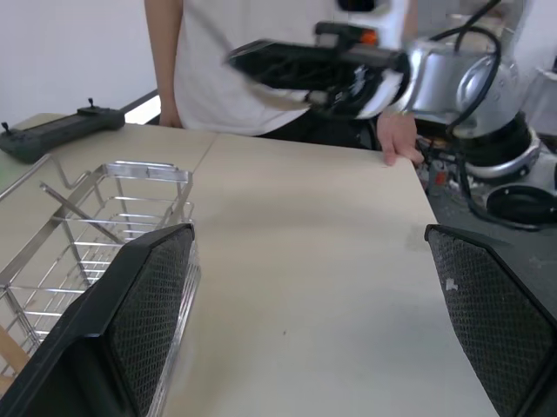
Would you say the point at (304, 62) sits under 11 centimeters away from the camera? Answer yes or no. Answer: No
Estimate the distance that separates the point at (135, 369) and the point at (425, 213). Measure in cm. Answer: 53.2 centimeters
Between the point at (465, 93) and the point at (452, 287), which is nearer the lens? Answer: The point at (452, 287)
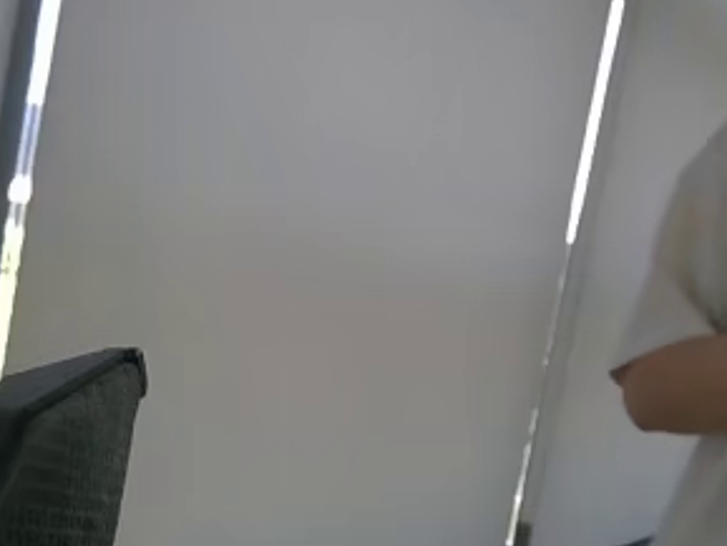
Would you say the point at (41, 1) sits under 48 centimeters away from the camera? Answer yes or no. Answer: No
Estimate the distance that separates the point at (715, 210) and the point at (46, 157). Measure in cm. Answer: 63.6 centimeters
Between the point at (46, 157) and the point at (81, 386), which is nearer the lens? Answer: The point at (81, 386)
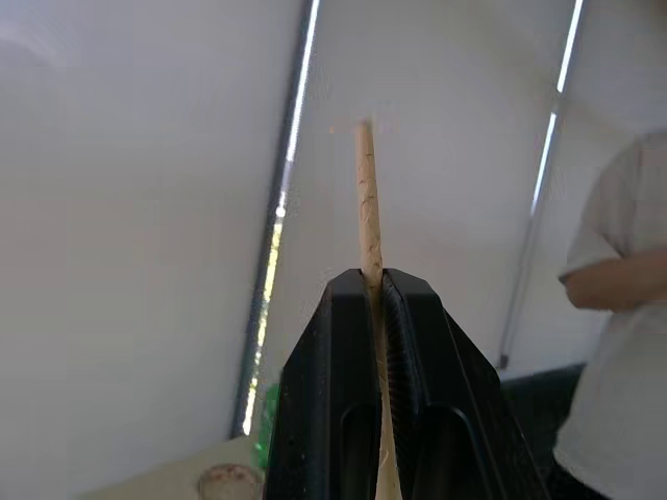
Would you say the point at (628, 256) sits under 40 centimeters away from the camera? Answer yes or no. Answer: No
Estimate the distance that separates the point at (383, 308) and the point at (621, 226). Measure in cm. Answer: 81.9 centimeters
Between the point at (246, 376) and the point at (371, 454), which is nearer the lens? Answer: The point at (371, 454)
